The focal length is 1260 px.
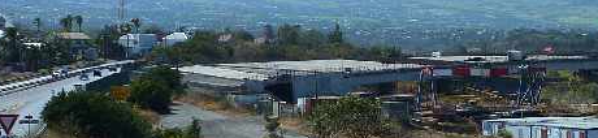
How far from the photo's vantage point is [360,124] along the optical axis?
40.6 m

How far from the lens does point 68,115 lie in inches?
1812

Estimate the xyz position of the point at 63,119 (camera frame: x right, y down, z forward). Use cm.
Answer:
(-841, 179, 4565)

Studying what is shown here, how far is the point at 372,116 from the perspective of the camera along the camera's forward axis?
40815 millimetres

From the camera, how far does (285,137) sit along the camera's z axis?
199 feet

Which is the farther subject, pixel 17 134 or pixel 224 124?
pixel 224 124

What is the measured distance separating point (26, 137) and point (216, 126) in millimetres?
30373

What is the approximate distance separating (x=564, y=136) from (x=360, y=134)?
20711 millimetres

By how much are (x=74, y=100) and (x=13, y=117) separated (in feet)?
48.9

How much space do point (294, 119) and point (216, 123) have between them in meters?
4.85

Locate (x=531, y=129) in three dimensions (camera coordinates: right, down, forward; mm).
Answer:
(11917, 3110, 64242)

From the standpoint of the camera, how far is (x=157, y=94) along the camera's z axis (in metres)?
80.0

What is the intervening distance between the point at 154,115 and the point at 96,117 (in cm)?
2727

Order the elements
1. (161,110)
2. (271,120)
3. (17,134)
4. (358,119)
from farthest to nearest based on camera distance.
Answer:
(161,110) → (271,120) → (17,134) → (358,119)

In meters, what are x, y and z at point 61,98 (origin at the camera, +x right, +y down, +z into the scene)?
(-8.89, 1.10, 47.99)

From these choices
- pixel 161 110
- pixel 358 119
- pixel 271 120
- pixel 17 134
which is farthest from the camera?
pixel 161 110

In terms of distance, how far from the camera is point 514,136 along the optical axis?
64915mm

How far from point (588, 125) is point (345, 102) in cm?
2395

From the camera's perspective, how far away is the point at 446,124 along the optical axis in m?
76.0

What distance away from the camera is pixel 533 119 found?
7247 centimetres

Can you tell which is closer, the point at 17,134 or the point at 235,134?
the point at 17,134

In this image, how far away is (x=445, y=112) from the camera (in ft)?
261
